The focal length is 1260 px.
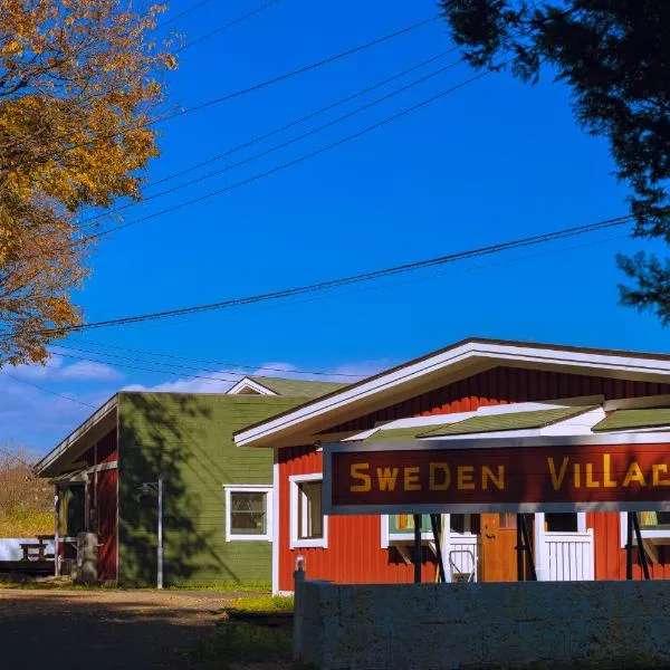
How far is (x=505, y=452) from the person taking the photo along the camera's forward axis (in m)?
13.4

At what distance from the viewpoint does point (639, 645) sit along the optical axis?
1227 cm

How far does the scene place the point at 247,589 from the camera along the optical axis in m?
28.8

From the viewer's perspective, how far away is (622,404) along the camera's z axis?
1908 cm

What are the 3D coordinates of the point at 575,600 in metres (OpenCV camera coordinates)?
(2.33, 2.56, 12.22)

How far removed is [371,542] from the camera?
22.8 m

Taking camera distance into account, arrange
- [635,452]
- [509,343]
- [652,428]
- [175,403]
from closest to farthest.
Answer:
[635,452] < [652,428] < [509,343] < [175,403]

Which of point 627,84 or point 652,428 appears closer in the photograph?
point 627,84

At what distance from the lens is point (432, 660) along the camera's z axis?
11.8m

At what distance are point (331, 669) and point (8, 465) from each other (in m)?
60.7

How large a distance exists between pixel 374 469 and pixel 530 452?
1.67 meters

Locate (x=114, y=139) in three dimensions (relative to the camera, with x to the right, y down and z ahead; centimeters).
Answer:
(-404, -359, 2316)

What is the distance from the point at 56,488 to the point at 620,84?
92.5ft

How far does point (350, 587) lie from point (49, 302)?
60.7ft

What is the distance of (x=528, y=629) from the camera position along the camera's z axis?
1206 centimetres

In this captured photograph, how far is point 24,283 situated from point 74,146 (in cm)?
679

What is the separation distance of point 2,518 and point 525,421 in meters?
43.3

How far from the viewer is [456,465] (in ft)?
44.3

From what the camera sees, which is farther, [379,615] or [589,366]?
[589,366]

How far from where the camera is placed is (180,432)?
30.1m

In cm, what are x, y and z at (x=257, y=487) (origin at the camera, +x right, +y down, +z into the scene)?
(-187, 367, 3042)

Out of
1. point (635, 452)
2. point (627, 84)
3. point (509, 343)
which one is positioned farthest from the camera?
point (509, 343)

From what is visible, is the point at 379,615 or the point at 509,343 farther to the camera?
the point at 509,343
